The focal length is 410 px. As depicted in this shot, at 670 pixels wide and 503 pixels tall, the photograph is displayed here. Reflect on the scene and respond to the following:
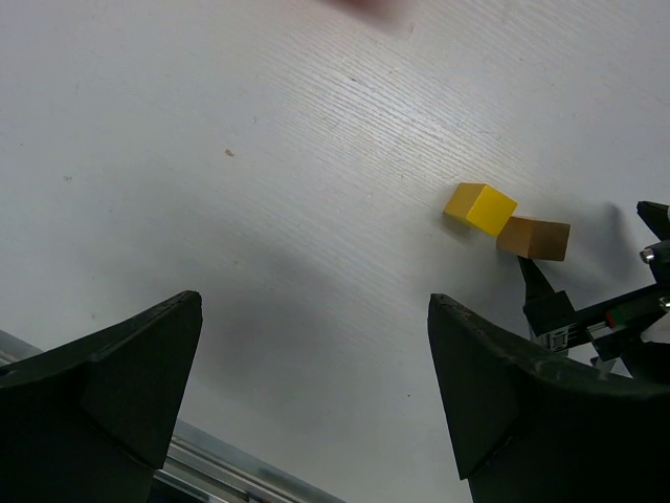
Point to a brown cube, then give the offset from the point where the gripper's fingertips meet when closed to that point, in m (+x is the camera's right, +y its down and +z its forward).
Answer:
(534, 238), offset (0.134, -0.027, 0.105)

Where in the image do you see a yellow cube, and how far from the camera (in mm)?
[479,206], 251 mm

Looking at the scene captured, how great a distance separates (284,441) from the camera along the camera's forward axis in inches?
13.14

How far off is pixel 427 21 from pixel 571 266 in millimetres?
207

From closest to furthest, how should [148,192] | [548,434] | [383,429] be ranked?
[548,434]
[148,192]
[383,429]

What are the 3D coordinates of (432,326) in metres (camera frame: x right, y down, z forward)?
(0.036, 0.024, 0.141)

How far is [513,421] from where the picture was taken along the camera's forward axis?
0.079 m

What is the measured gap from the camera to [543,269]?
31.0cm

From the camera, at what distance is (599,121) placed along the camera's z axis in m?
0.291

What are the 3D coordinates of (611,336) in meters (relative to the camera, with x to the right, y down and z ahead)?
(0.131, 0.037, 0.187)

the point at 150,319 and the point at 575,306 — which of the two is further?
the point at 575,306

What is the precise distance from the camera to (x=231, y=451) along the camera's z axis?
352mm

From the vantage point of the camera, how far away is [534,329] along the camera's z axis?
19.7 cm

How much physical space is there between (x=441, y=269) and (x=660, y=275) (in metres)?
0.150

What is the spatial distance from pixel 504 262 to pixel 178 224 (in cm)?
24.5

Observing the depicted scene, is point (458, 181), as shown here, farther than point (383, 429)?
No

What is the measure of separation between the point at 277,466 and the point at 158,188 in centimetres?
24.1

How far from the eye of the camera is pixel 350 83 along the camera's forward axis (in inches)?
11.27

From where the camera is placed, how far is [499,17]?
0.279m
